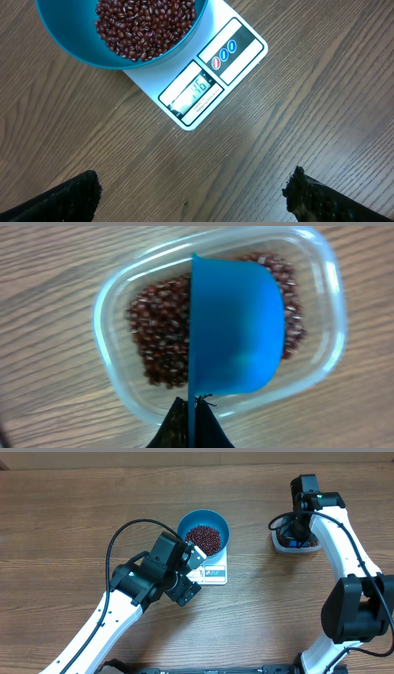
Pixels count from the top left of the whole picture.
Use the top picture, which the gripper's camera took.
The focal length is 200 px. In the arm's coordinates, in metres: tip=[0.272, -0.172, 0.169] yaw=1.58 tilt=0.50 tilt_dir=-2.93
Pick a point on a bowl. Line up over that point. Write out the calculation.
Bowl: at (74, 45)
Where the gripper would land: (210, 140)
Error right in the image ≈ -0.132 m
Error up in the image ≈ 0.101 m
Image right, in the arm's axes = (cos(yaw), sin(yaw)) = (cos(1.58), sin(1.58)) = (-0.009, 1.000)
Image up, in the arm's axes = (-sin(yaw), cos(yaw)) = (-1.000, -0.009)
Move = error right * image right + error up * image up = -0.132 * (-0.009, 1.000) + 0.101 * (-1.000, -0.009) = (-0.100, -0.133) m
Target = tip + move = (0.272, -0.172) + (-0.100, -0.133) = (0.172, -0.305) m
Length of the move = sqrt((-0.100)^2 + (-0.133)^2) = 0.166 m
Lined up before moving (within 0.02 m)? 0.166 >= 0.02, so no
